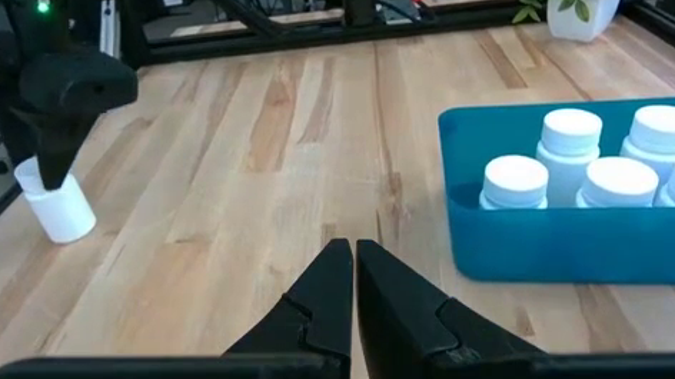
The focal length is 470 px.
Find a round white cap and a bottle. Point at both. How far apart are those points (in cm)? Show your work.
Round white cap: pixel (621, 185), depth ≈ 26.1 cm
Bottle: pixel (515, 179), depth ≈ 27.7 cm
Offset in the image plane ≈ 5.4 cm
Depth offset = 27.7 − 26.1 = 1.6 cm
Distance = √(offset in the image plane² + depth offset²) = √(5.4² + 1.6²) = 5.6 cm
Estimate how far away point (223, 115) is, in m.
0.571
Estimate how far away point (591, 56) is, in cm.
56.3
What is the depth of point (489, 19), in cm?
68.2
